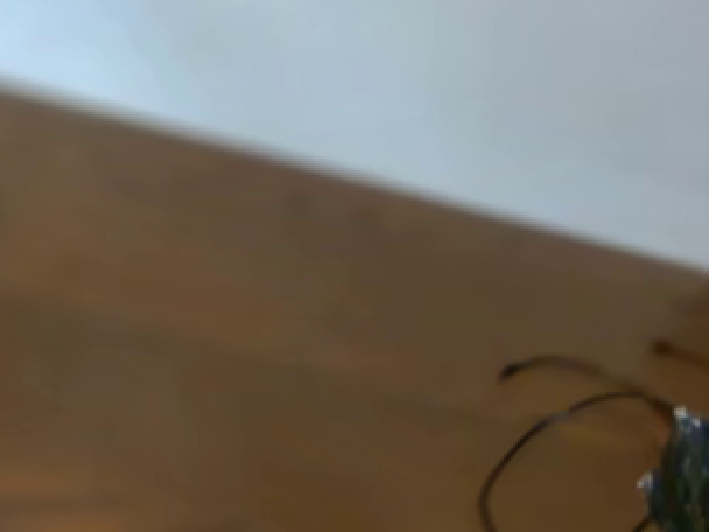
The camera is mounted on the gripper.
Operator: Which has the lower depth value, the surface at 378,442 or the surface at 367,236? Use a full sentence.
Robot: Looking at the surface at 378,442 and the surface at 367,236, the camera sits closer to the surface at 378,442.
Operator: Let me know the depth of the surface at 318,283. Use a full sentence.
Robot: The camera is separated from the surface at 318,283 by 79.7 cm.
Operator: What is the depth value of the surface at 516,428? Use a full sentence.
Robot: The z-distance from the camera to the surface at 516,428 is 72.1 cm.
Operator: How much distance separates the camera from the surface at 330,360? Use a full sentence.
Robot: From the lens, the surface at 330,360 is about 72.0 cm away.
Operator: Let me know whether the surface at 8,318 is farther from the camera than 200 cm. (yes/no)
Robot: No.
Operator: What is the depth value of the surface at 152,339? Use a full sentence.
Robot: The surface at 152,339 has a depth from the camera of 67.5 cm.
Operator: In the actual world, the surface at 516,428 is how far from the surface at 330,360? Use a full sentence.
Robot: As the crow flies, the surface at 516,428 to the surface at 330,360 is 17.9 cm.
